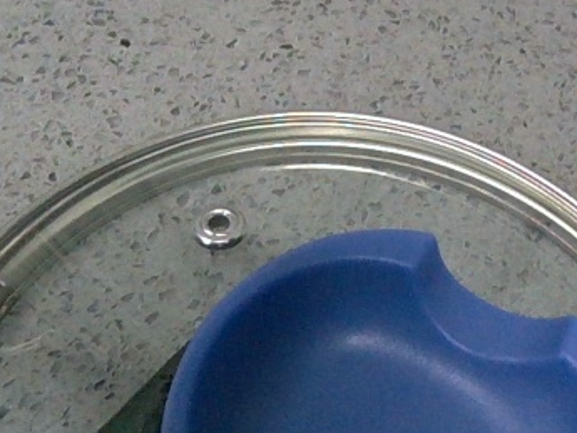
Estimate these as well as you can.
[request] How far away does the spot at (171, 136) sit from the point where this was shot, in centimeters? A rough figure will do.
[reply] 15 cm
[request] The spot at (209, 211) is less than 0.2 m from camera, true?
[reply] yes
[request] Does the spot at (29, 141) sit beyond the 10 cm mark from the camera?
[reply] yes
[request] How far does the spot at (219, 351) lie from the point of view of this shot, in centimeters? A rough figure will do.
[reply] 8 cm
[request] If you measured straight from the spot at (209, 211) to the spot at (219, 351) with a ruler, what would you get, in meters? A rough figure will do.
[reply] 0.07 m
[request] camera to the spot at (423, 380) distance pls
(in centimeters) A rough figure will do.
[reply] 8 cm
